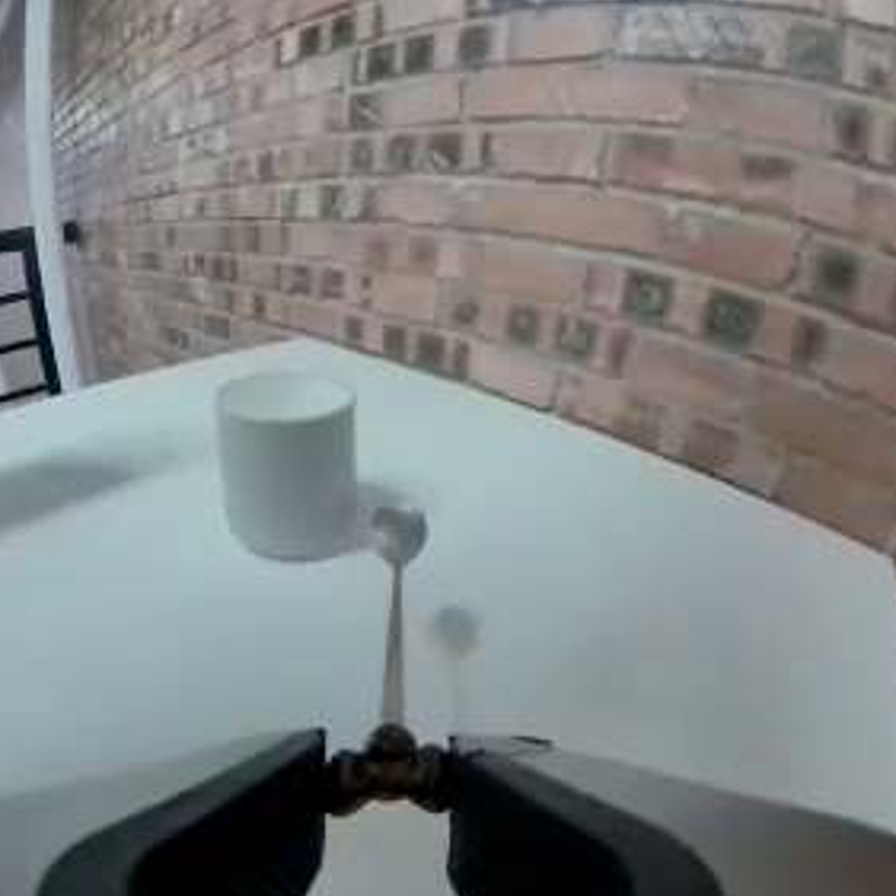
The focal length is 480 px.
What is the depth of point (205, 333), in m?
1.017
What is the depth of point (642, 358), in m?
0.441
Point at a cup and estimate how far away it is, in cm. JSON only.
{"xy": [288, 425], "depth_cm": 24.5}
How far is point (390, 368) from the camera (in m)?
0.640
